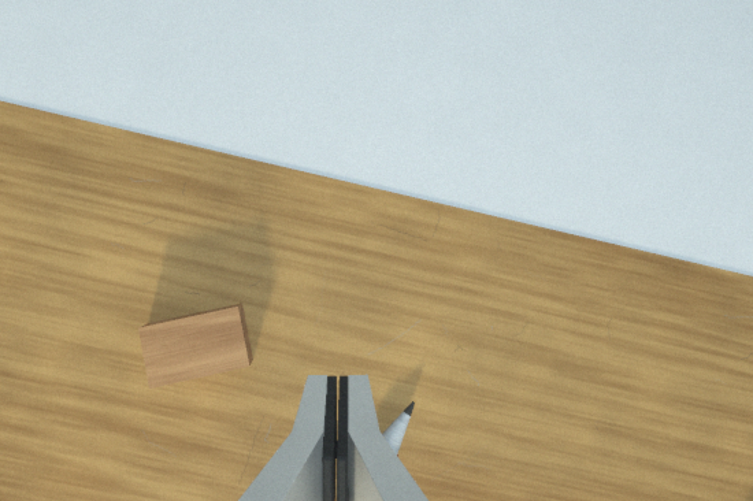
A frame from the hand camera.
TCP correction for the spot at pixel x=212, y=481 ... 6.0 cm to the left, 11.3 cm down
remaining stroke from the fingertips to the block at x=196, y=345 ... 11.3 cm
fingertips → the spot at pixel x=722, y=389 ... 24.2 cm
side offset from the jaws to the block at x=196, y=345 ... 6.5 cm to the left
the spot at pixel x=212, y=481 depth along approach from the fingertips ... 10.6 cm
